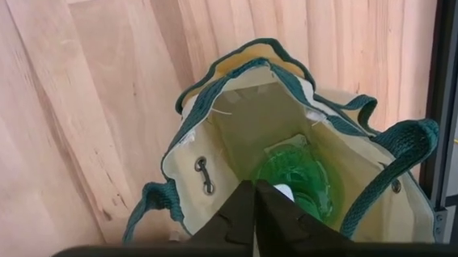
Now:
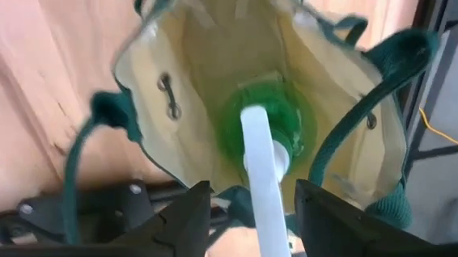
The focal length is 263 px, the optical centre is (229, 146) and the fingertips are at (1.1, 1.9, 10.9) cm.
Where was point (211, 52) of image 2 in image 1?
[238, 124]
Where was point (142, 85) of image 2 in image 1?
[183, 172]
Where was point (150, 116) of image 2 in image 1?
[189, 197]
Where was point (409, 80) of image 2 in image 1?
[417, 163]
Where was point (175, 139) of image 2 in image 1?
[209, 211]
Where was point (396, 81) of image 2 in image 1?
[407, 162]
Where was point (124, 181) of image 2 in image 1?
[162, 242]
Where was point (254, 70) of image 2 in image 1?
[279, 136]
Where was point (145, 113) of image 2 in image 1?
[185, 195]
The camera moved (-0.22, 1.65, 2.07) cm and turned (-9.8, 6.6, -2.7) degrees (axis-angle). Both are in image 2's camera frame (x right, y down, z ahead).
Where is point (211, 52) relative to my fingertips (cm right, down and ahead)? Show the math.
Same point in image 1: (238, 124)
Lens distortion: small
With the camera's turn undone = (238, 124) rotated by (9.8, -6.6, 2.7) degrees = (210, 77)
Parallax in y = 77 - 52 = 25 px
Pixels from centre = 77 - 146 = -69 px
Depth = (focal length · move down - pixels from centre · move ahead) / parallax = (263 · 1.65 - (-69) · 2.07) / 25 = (433.95 - (-142.83)) / 25 = 576.78 / 25 = 23.1 cm
Right of the camera = (x - centre x) · depth / focal length = (211 - 229) · 23.1 / 263 = -1.6 cm
Down from the camera = (y - centre y) · depth / focal length = (52 - 146) · 23.1 / 263 = -8.3 cm
Offset = (right, down, depth) - fingertips = (-1.6, -8.3, 23.1) - (1.1, 1.9, 10.9) = (-2.7, -10.2, 12.2) cm
Is that point where the fingertips would close? no
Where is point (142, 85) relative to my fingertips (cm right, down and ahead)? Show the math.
Same point in image 1: (183, 172)
Lens distortion: small
With the camera's turn undone = (183, 172) rotated by (9.8, -6.6, 2.7) degrees = (151, 124)
Parallax in y = 124 - 85 = 39 px
Pixels from centre = 124 - 146 = -22 px
Depth = (focal length · move down - pixels from centre · move ahead) / parallax = (263 · 1.65 - (-22) · 2.07) / 39 = (433.95 - (-45.54)) / 39 = 479.49 / 39 = 12.3 cm
Right of the camera = (x - centre x) · depth / focal length = (142 - 229) · 12.3 / 263 = -4.1 cm
Down from the camera = (y - centre y) · depth / focal length = (85 - 146) · 12.3 / 263 = -2.9 cm
Offset = (right, down, depth) - fingertips = (-4.1, -2.9, 12.3) - (1.1, 1.9, 10.9) = (-5.2, -4.8, 1.4) cm
Is that point where the fingertips would close? no
